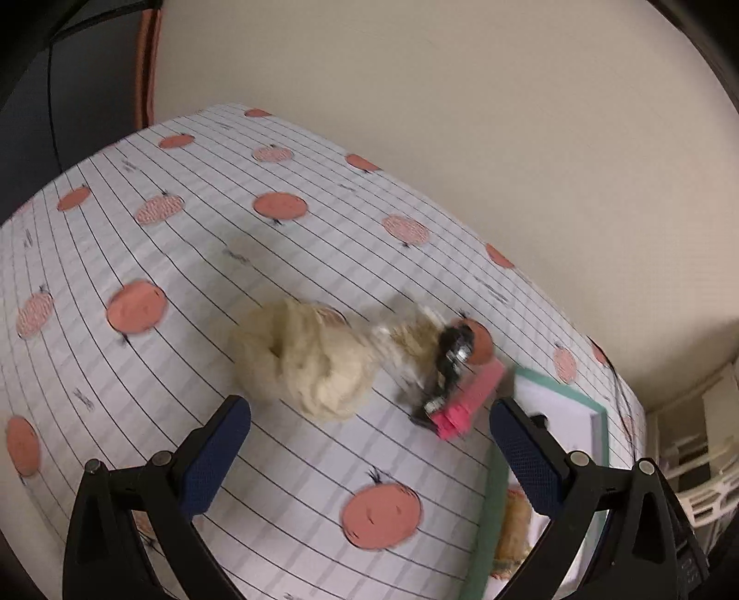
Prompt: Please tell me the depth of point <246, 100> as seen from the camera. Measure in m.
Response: It's 0.511 metres away.

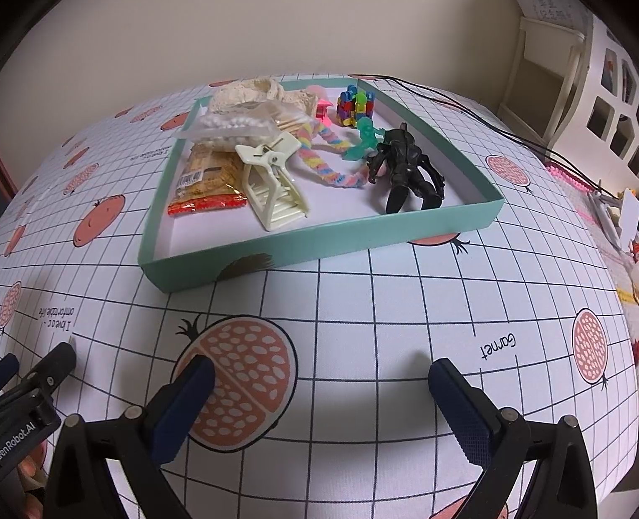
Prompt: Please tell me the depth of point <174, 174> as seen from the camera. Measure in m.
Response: It's 0.176 metres away.

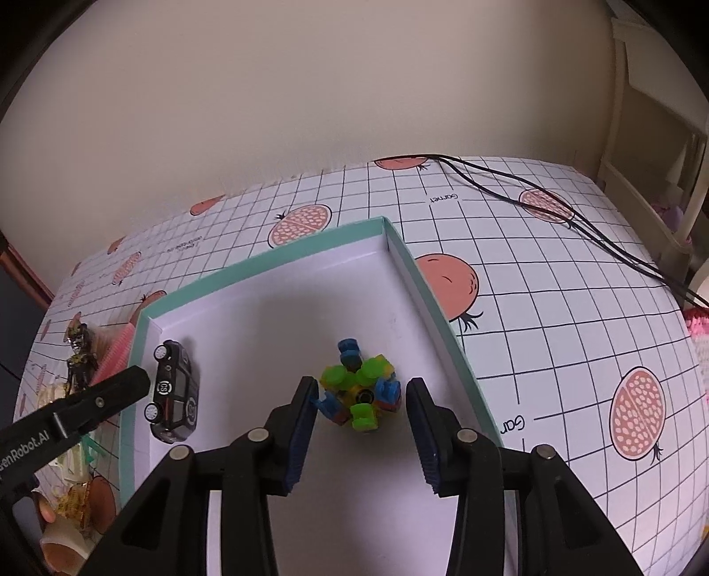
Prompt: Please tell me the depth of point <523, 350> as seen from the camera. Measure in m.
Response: It's 0.146 metres away.

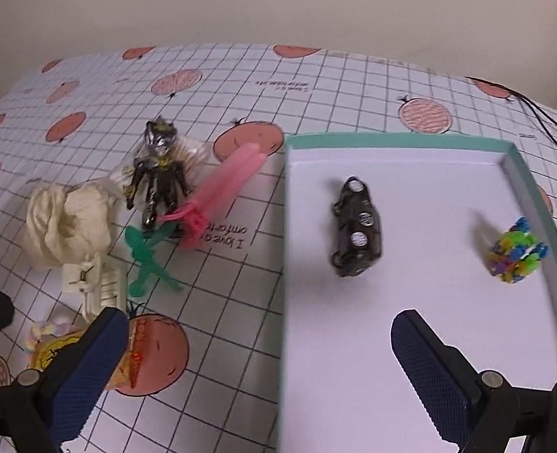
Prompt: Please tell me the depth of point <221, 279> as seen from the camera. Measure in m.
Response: It's 0.230 metres away.

